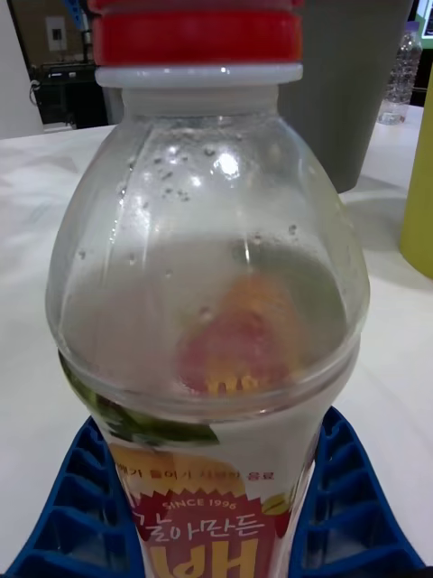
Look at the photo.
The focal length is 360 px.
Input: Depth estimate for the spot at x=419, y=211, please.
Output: 12.7 in from the camera.
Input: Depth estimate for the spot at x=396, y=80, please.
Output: 31.6 in from the camera.
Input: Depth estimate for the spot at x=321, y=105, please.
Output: 16.8 in from the camera.
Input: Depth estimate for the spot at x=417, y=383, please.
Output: 9.3 in from the camera.
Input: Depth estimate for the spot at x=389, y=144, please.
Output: 28.1 in from the camera.
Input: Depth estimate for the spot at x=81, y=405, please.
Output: 9.0 in from the camera.
